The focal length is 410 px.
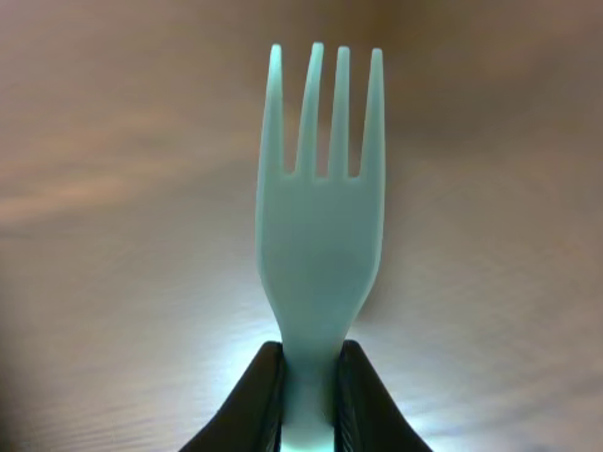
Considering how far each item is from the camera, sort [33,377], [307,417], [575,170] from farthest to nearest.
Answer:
1. [33,377]
2. [575,170]
3. [307,417]

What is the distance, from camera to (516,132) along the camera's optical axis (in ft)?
0.622

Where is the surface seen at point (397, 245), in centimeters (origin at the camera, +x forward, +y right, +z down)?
(20.4, 4.8, 1.0)

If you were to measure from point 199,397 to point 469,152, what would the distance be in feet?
0.639

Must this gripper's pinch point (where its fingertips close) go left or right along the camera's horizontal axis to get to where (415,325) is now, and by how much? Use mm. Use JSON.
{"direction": "right", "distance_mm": 57}

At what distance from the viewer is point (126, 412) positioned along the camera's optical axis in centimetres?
23.9

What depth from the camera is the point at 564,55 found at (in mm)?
183

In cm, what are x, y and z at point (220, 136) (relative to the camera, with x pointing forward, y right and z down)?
(21.1, -4.2, -4.6)

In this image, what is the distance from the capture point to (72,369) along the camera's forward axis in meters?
0.241

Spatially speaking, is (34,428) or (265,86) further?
(34,428)

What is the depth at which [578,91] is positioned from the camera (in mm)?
184

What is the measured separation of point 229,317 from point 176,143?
0.318 feet

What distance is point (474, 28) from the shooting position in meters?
0.187

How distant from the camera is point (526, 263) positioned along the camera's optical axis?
19.6 centimetres

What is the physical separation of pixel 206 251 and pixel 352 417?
163mm

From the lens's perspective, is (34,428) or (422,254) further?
(34,428)

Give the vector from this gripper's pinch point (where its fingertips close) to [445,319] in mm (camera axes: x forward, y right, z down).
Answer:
(110, 71, 13)

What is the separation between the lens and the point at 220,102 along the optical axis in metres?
0.209

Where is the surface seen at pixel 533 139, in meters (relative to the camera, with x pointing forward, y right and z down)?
(0.189, 0.109, -0.041)

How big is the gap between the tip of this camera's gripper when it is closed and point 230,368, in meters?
0.144

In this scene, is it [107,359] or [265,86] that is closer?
[265,86]

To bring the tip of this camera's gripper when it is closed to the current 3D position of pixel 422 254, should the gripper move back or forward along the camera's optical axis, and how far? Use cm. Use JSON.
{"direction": "forward", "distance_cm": 10.8}

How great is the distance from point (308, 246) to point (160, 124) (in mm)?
155

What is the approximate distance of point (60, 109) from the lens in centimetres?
22.3

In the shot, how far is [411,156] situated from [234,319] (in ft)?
0.414

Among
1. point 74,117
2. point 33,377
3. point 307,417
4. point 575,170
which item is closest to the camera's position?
point 307,417

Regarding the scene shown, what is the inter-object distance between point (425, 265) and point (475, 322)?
0.038 m
